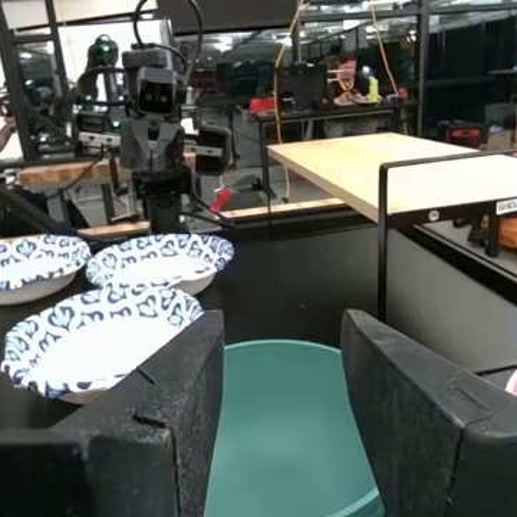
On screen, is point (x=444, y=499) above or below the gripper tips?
below

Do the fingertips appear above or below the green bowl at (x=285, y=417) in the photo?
above

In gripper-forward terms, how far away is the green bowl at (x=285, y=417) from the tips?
about 157 millimetres

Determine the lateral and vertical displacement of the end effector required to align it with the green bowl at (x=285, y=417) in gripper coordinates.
13 millimetres right; 150 millimetres down

